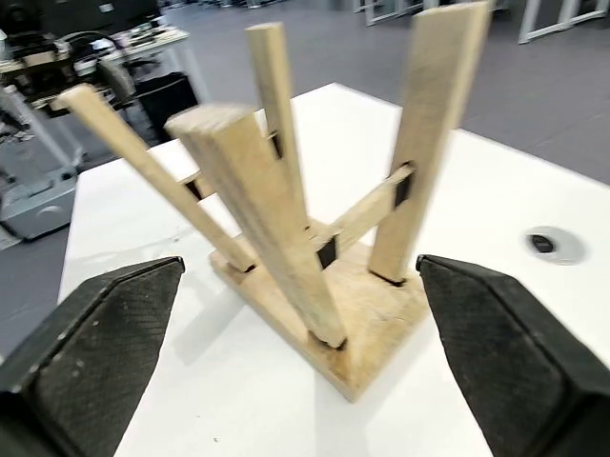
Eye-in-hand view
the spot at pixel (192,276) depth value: 385 mm
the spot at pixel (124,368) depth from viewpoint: 68 mm
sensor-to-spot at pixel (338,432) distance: 228 mm
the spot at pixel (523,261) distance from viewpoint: 313 mm
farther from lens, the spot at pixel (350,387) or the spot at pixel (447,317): the spot at pixel (350,387)
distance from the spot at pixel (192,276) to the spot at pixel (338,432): 258 mm
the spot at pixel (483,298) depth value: 67 mm
